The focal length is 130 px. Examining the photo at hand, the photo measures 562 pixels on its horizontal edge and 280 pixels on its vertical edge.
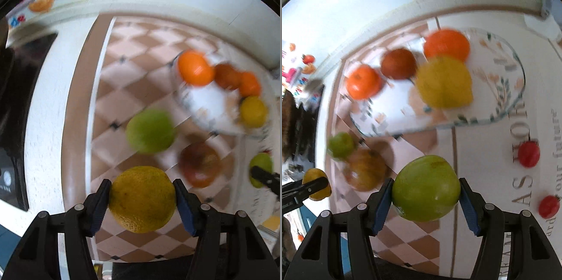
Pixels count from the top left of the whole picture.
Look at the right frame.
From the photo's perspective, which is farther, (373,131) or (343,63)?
(343,63)

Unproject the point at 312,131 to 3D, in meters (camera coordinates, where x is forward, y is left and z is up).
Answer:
(0.353, 0.388, 0.035)

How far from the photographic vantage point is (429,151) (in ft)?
0.591

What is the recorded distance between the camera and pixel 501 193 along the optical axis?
0.442ft

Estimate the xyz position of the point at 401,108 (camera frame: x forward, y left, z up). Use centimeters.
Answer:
(19.7, 3.1, 4.8)

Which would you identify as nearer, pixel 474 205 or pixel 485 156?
pixel 474 205

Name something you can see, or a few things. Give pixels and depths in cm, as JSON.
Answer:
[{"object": "yellow lemon", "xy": [444, 83], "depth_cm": 11.5}, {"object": "dark red-brown fruit", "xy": [398, 63], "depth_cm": 15.7}, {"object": "floral plate", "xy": [508, 95], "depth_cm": 12.7}, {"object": "green apple", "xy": [425, 188], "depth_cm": 8.5}]

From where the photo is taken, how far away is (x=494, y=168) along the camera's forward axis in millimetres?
144

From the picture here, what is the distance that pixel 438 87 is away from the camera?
119 millimetres

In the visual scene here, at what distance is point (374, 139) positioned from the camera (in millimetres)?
223

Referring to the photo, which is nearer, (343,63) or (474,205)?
(474,205)

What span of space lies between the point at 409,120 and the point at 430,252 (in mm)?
212

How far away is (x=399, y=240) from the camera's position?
0.596 feet

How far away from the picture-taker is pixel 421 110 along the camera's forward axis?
182 mm

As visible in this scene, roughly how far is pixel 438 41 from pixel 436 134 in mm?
124

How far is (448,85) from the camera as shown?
116 mm

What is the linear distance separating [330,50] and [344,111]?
270 mm

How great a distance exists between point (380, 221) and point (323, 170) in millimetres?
349
